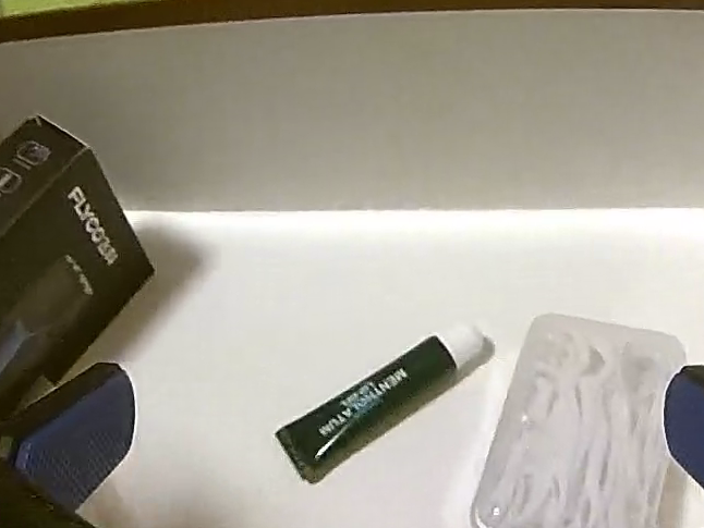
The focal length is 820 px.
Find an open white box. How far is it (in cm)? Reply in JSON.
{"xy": [349, 99], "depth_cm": 30.5}
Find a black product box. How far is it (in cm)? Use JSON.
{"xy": [21, 273], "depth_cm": 27.8}
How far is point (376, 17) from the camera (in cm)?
27.7
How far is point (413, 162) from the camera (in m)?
0.326
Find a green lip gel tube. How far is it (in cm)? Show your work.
Position in the image: (381, 408)
Edge pixels: (290, 461), (488, 337)
Apparent span = sqrt((488 - 290)^2 + (461 - 337)^2) = 234 px
Actual span ≈ 8.5 cm
Distance from the camera = focal length * actual span / apparent span = 820 * 8.5 / 234 = 29.8 cm
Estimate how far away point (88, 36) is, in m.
0.295
